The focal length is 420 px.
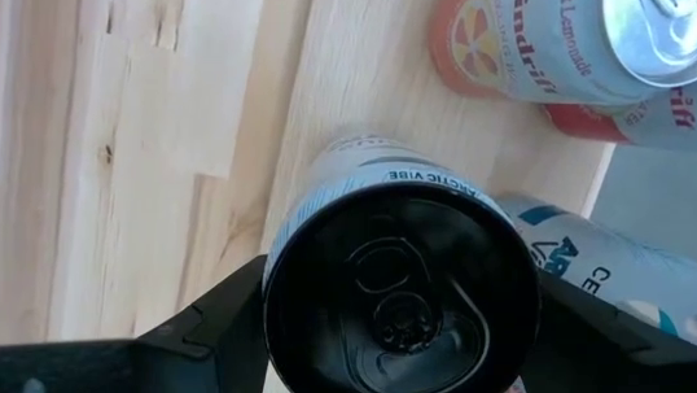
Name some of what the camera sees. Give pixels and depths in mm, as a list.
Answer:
- white can (380, 217): 85 mm

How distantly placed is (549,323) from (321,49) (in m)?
0.18

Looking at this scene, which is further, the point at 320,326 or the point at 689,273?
the point at 689,273

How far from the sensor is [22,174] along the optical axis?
24.7cm

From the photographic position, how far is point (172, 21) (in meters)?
0.25

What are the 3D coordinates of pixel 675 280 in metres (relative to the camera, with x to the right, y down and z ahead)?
(0.115, 0.030, 0.144)

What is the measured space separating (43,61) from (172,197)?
0.334ft

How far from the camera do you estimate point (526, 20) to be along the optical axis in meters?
0.14

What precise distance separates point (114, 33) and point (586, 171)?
296 mm

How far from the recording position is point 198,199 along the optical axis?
0.27m

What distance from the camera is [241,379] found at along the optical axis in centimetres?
7.6

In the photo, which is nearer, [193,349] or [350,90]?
[193,349]

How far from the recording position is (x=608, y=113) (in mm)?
193

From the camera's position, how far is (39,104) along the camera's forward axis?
24.2 cm

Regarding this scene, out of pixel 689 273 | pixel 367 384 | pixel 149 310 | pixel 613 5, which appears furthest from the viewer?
pixel 149 310

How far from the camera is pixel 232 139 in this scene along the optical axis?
26.4cm

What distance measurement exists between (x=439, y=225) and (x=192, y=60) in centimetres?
21.8

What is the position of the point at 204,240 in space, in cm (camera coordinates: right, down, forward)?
(-9.4, 2.9, 27.3)
